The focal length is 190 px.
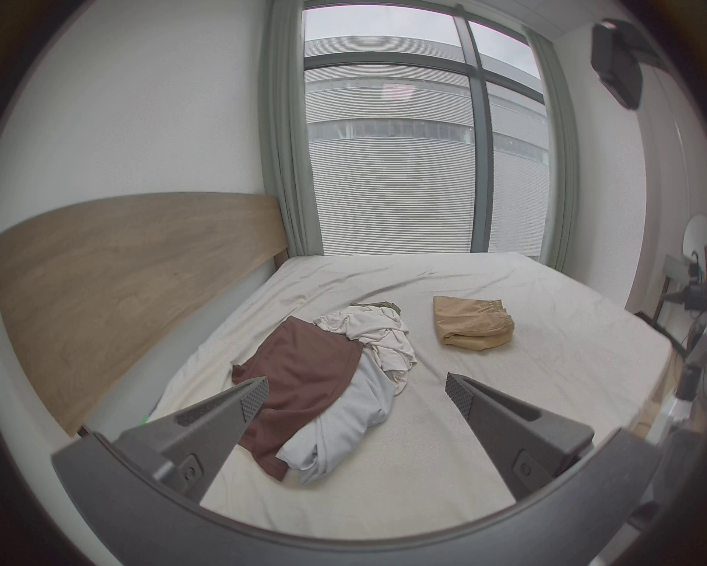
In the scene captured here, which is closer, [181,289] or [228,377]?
[228,377]

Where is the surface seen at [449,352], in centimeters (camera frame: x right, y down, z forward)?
(25.9, 18.6, 46.2)

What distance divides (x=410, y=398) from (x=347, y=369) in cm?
14.8

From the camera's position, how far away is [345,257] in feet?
4.400

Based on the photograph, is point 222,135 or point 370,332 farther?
point 222,135

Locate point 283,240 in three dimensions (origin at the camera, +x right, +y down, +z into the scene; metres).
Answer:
(-0.507, -0.317, 1.339)

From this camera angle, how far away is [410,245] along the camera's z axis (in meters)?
1.501

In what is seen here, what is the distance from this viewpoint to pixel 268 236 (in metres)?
1.116

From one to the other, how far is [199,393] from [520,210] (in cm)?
222.1

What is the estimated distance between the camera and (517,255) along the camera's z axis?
125.4cm

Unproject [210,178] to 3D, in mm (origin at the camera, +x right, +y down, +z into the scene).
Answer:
(-622, -461, 649)

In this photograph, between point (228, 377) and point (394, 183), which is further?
point (394, 183)

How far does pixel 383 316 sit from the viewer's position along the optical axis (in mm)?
557

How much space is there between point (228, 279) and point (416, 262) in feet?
3.394

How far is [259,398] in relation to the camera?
81mm

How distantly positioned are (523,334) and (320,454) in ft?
2.110

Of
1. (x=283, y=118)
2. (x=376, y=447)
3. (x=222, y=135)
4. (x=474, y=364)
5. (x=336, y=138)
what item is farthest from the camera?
(x=336, y=138)

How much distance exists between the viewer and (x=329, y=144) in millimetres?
1238

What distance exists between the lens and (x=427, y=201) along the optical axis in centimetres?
138.3

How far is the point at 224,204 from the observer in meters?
0.704

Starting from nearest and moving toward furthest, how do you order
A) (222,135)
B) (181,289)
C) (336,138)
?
(181,289) < (222,135) < (336,138)

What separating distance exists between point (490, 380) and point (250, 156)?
1554 millimetres

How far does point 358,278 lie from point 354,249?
594mm
